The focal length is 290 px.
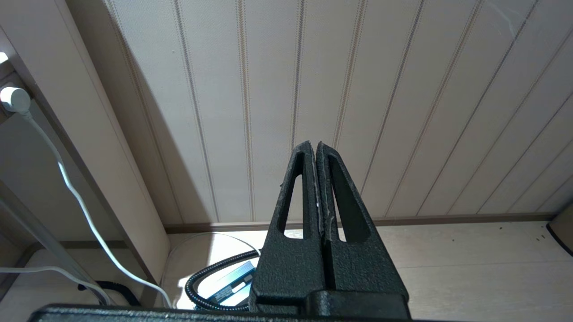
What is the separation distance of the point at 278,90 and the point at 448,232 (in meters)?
0.701

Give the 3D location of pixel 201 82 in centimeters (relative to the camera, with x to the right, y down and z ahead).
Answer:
(-19.7, -18.3, 66.0)

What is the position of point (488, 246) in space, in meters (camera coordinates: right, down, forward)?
(0.604, 0.253, 0.861)

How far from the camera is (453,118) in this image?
2.285 ft

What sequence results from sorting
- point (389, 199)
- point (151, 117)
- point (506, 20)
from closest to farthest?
point (506, 20) < point (151, 117) < point (389, 199)

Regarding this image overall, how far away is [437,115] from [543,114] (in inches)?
9.43

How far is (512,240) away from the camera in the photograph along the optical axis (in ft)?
2.851

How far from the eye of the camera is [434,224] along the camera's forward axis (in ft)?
3.087

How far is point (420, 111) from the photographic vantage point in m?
0.689

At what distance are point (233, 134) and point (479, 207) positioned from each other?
796 mm

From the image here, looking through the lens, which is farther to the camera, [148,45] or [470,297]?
[470,297]

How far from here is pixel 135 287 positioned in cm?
90.3

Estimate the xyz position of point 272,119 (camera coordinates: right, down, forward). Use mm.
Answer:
(-38, -109, 726)

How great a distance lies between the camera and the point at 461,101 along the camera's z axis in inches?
26.10

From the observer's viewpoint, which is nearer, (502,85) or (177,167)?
(502,85)

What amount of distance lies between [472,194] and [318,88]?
0.601 m

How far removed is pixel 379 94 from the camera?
0.664 m

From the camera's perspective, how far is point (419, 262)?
33.22 inches

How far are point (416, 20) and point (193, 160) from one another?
0.651m

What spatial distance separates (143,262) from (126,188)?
0.745 ft

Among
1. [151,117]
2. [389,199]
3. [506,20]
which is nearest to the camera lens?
[506,20]

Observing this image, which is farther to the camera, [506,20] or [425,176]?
[425,176]

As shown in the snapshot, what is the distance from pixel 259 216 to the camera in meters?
1.017
